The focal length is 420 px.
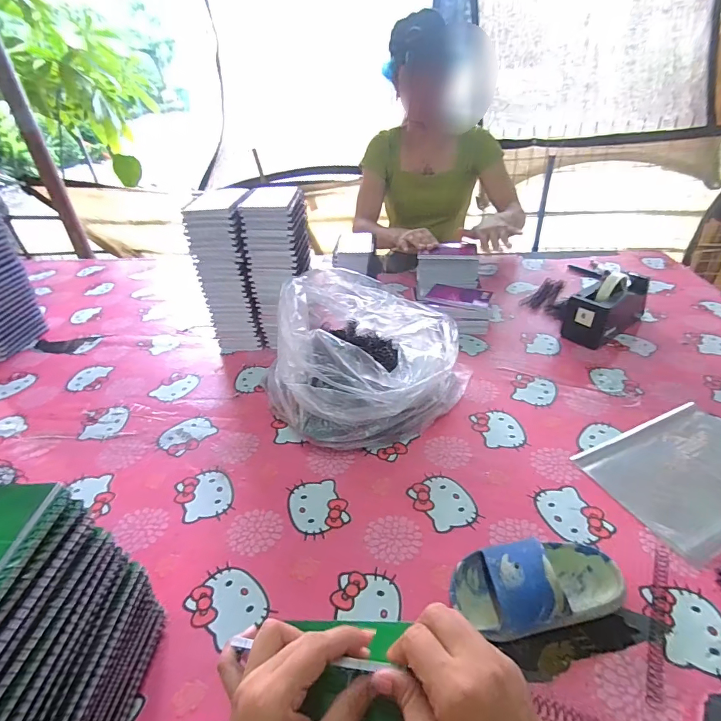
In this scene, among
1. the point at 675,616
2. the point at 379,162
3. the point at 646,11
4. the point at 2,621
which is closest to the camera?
the point at 2,621

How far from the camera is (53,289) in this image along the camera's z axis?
1125mm

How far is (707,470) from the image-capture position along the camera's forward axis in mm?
567

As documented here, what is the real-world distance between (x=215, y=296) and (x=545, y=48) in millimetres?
1585

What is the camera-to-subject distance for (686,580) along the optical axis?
448mm

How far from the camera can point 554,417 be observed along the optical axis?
66.3 cm

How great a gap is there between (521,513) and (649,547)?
138 mm

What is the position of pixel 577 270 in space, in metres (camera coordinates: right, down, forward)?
(0.576, -0.239, 1.107)

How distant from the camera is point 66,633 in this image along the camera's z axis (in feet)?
0.974

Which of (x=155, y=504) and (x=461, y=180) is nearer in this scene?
(x=155, y=504)

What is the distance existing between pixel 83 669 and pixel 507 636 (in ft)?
1.163

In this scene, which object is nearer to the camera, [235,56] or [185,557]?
[185,557]

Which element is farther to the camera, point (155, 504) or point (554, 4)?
point (554, 4)

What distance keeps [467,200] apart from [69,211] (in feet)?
4.648

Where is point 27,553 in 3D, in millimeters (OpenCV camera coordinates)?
(-218, 127, 274)

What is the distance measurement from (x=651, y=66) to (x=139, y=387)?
2017 mm

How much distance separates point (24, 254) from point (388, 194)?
5.719ft

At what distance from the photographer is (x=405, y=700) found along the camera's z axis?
0.844ft

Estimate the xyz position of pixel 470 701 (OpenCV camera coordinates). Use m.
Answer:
(0.059, 0.181, 0.222)

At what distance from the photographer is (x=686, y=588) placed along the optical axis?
441mm

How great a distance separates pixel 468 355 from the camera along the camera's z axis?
0.805 meters

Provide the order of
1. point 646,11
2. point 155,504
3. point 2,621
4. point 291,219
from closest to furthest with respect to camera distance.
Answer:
1. point 2,621
2. point 155,504
3. point 291,219
4. point 646,11

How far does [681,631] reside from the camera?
16.02 inches
